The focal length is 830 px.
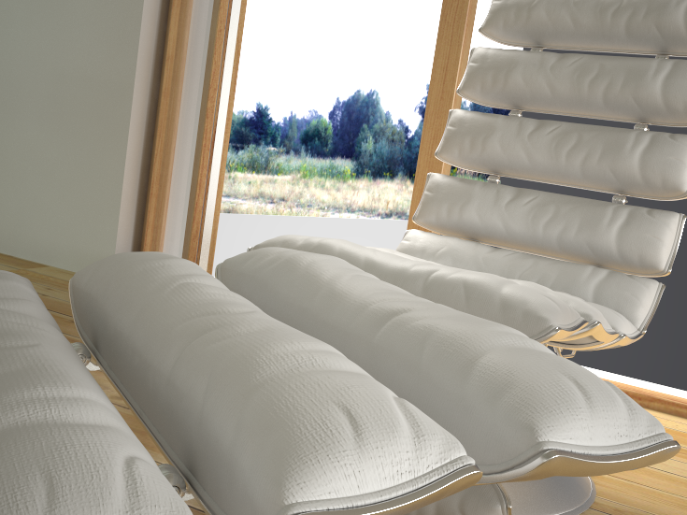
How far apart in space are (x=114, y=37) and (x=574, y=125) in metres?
1.58

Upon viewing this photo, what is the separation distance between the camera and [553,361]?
0.57 metres

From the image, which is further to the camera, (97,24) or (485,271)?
(97,24)

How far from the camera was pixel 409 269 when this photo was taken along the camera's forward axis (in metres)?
1.26

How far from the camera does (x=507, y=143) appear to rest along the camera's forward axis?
175 centimetres

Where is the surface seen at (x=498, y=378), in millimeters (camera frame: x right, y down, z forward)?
(103, 80, 553)

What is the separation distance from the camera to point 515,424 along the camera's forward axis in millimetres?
515

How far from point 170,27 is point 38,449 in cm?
239

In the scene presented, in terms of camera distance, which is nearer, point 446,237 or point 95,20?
point 446,237

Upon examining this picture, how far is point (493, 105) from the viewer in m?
1.88

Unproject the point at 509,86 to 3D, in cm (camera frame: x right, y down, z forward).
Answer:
(36, -37, 180)

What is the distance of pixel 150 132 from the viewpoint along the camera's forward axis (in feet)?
8.93

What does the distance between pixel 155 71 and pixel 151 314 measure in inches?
85.2

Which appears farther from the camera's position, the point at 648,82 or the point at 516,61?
the point at 516,61

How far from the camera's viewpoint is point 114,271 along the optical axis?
793 mm

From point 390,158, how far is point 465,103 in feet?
72.5

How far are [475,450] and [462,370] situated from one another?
0.06m

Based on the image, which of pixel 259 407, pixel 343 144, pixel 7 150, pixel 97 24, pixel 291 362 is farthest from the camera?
pixel 343 144

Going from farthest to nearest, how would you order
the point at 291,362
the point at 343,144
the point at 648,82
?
the point at 343,144 > the point at 648,82 > the point at 291,362

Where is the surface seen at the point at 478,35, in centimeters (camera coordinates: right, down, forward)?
(37, -62, 228)

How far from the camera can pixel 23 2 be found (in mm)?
2791

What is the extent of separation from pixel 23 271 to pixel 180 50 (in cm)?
88

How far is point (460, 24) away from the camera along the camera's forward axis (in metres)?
2.27
